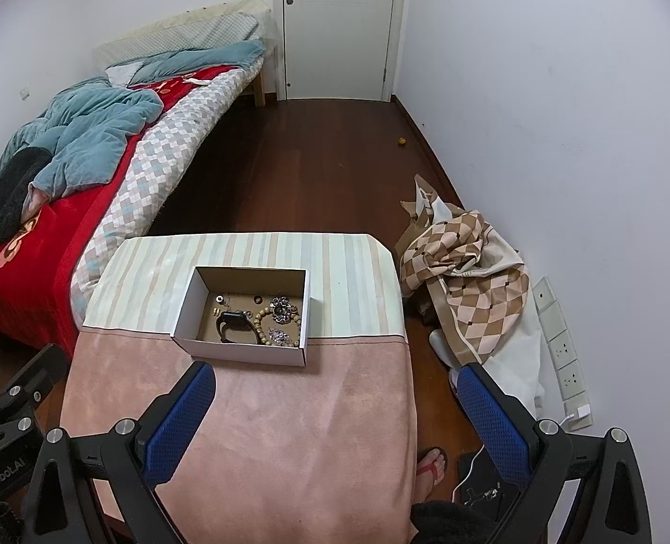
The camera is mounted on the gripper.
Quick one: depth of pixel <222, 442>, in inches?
approximately 12.6 inches
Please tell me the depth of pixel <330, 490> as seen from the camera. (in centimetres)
approximately 29.2 centimetres
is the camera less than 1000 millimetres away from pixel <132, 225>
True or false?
true
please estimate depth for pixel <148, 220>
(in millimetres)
approximately 623 millimetres
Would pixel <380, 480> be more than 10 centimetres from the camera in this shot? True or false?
true
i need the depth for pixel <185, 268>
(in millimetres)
approximately 490 millimetres
